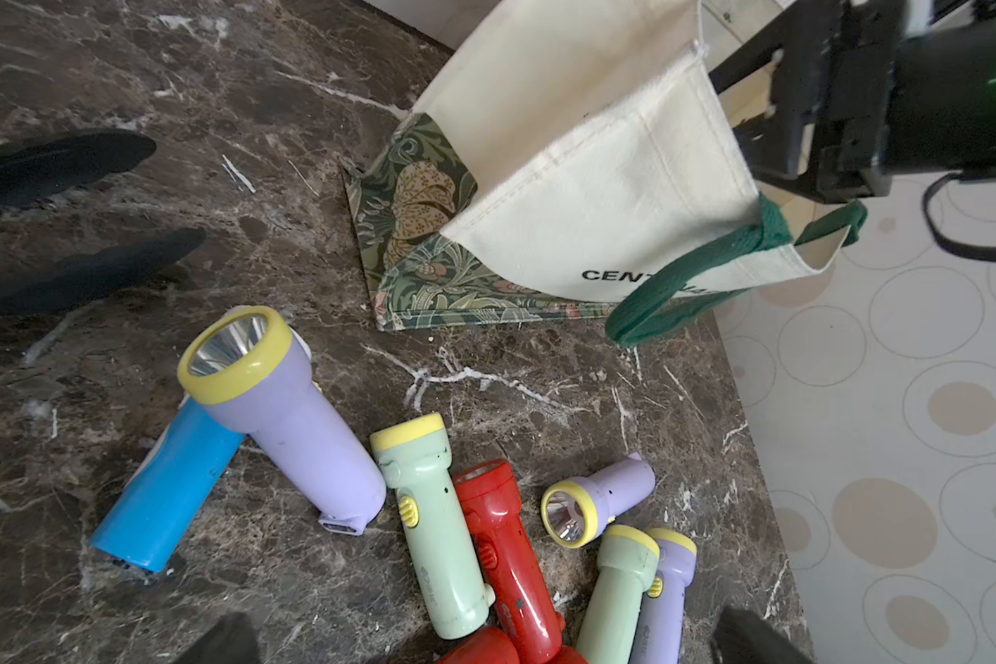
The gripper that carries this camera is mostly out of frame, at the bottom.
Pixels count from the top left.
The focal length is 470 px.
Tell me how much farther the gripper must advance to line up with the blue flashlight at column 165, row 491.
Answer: Estimated 93 mm.
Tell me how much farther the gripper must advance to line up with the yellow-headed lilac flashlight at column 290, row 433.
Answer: Estimated 112 mm.
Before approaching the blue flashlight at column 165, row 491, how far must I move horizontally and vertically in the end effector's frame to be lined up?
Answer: The in-plane displacement from the gripper axis to the blue flashlight at column 165, row 491 amounts to 133 mm left and 43 mm down.
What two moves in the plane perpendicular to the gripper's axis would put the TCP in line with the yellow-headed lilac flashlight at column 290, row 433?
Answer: Move the gripper 86 mm left and 29 mm down.
